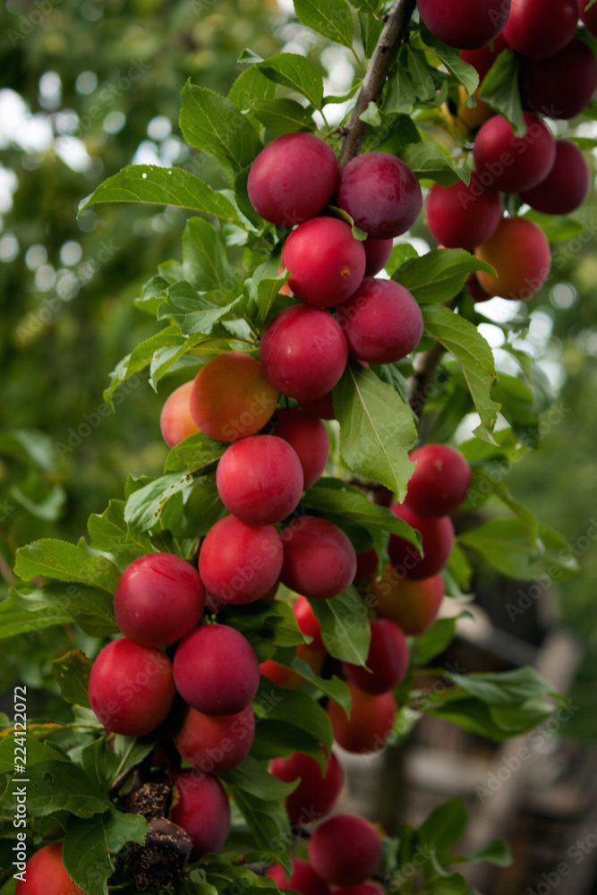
**How far from the camera would you say the green leaf @ (163, 191) is in centimetres?**
39.3 centimeters.

